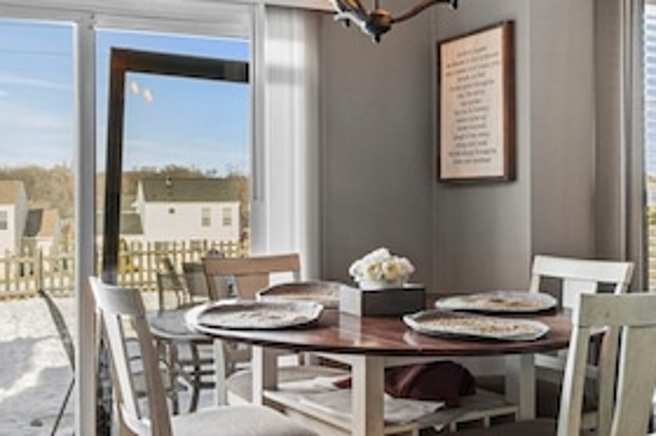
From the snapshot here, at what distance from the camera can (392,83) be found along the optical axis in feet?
12.1

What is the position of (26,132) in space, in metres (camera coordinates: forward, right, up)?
(3.09, -1.13, 0.32)

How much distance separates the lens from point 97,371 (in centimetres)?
319

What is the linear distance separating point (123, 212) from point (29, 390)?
0.76 m

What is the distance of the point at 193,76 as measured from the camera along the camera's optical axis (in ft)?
11.1

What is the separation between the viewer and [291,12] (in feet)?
11.3

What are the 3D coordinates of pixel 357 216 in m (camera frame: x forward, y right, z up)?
(3.62, 0.12, 0.01)

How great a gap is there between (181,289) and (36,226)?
0.63 metres

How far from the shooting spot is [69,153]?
10.4ft

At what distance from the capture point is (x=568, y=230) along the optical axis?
339cm

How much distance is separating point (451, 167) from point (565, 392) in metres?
1.77

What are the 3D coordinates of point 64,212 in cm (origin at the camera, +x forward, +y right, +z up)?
(315, -100, 2)

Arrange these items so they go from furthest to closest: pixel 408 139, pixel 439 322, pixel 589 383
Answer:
pixel 408 139 > pixel 589 383 > pixel 439 322

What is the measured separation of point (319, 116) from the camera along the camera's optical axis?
3472 millimetres

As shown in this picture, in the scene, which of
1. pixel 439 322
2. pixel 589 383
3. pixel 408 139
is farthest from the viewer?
pixel 408 139

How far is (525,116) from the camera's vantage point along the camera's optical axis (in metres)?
3.33

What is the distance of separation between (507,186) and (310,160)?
790 mm

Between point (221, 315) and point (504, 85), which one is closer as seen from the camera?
point (221, 315)

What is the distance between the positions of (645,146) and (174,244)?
6.24ft

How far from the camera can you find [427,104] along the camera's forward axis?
3.77 metres

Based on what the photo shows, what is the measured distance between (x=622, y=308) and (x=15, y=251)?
7.04 feet

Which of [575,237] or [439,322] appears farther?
[575,237]
